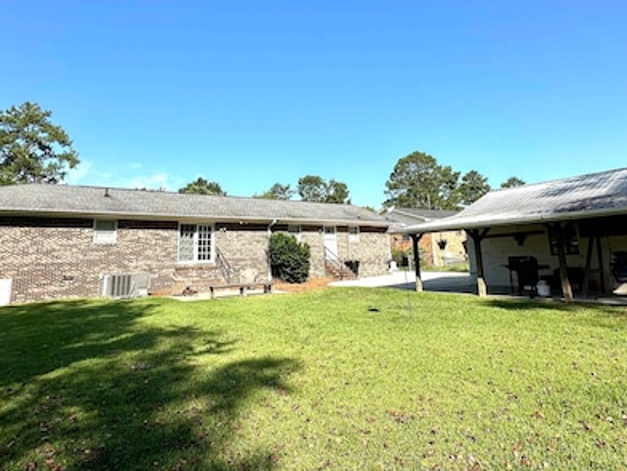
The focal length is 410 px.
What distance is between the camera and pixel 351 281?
68.4 feet

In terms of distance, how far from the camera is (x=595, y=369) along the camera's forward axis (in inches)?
222

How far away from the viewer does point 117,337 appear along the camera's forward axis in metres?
8.45

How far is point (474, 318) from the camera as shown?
9469 mm

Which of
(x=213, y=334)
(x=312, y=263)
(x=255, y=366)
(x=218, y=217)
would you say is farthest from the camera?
(x=312, y=263)

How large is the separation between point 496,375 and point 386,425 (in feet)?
6.82

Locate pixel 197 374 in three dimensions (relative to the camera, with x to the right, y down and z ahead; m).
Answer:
(-1.61, 1.87, 6.15)

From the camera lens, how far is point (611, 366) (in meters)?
5.72

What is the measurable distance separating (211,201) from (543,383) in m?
17.6

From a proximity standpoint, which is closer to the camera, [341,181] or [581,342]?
[581,342]

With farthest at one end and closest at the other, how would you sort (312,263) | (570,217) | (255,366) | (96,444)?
(312,263)
(570,217)
(255,366)
(96,444)

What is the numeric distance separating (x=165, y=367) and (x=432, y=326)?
5.16 metres

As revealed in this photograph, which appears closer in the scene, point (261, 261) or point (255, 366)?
point (255, 366)

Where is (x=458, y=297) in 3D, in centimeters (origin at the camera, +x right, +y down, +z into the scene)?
(451, 181, 1308)

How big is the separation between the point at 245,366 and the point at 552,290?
1090 centimetres

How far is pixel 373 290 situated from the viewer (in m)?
15.6

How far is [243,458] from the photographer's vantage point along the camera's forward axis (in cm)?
382

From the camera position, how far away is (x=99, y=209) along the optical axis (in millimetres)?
15658

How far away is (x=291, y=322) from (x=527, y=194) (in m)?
11.5

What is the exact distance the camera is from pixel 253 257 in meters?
19.4

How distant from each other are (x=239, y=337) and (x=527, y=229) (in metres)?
11.8

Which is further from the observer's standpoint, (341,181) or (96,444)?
(341,181)

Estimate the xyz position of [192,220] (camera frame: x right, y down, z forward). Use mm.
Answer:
(-5154, -775, 17900)
